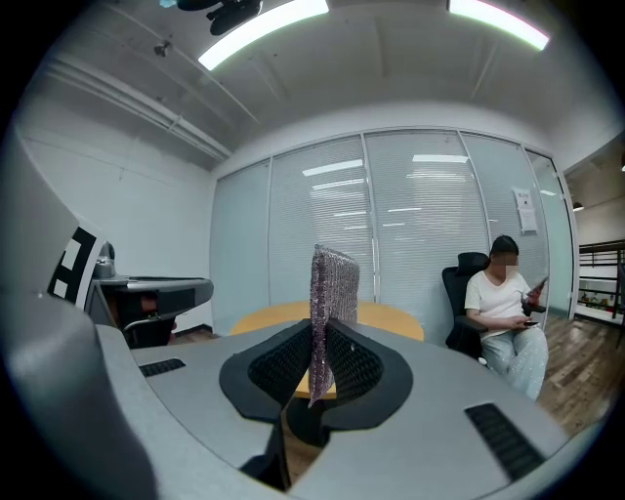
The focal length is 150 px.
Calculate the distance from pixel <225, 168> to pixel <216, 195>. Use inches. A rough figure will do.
18 in
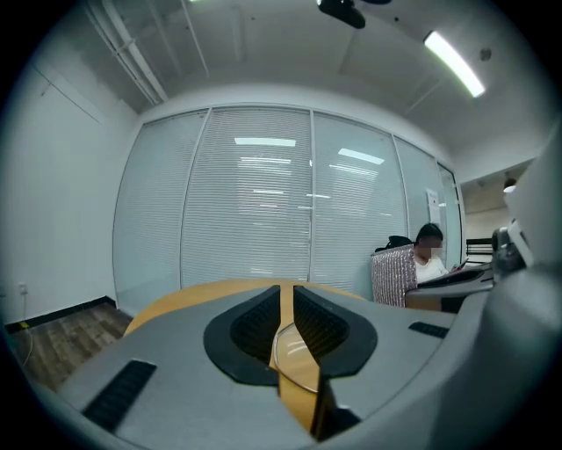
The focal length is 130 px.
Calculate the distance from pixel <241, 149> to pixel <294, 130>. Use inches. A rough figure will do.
20 in
